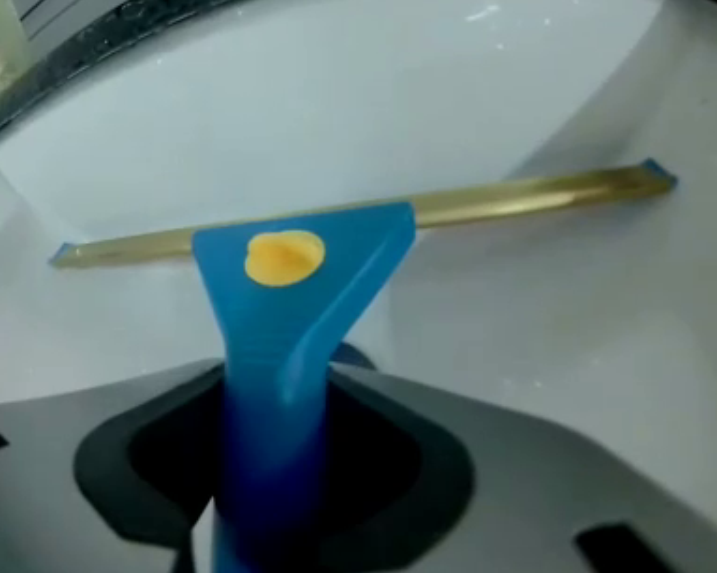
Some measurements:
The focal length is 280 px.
Prompt: How far away does the point at (371, 279) sit from the point where this was shot? Give it in cm. A rough figure will do. Digits only.
Response: 11

Prompt: Depth to the point at (60, 102), please. Give it in cm. A rough figure will do. Digits only.
Response: 6

Prompt: What distance is the point at (523, 124) from the camera at? Give it in cm. A rough figure will do. Digits only.
Response: 9

Prompt: What's the distance from my viewpoint to the point at (328, 263)? Give it in cm. A rough figure will do. Digits only.
Response: 11

Prompt: So how far is the point at (296, 124) from the point at (60, 102)? Give it in cm. A rough figure will do. Digits only.
Response: 11

Prompt: From the viewpoint of this shot, is the point at (296, 124) under 4.5 cm away?
Response: No.

Prompt: How far from the camera would you say the point at (319, 362) is? Give it in cm. A rough figure will do. Digits only.
Response: 10

